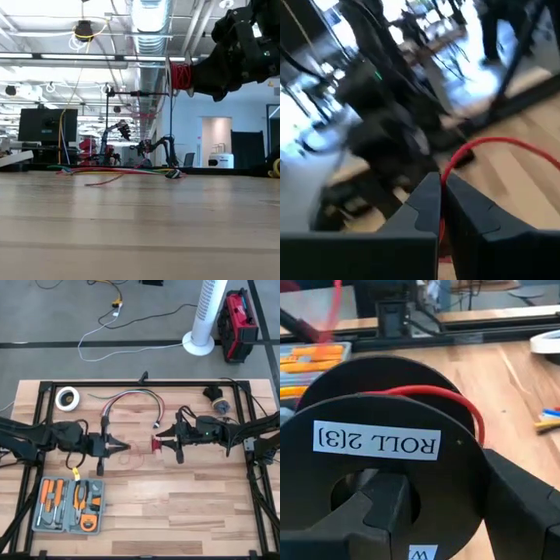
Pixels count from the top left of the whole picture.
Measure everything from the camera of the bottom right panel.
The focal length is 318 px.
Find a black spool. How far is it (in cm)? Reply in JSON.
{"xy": [374, 455], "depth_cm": 8.8}
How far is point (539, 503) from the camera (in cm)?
6.8
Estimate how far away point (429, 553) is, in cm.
10.3
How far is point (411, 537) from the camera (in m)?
0.099
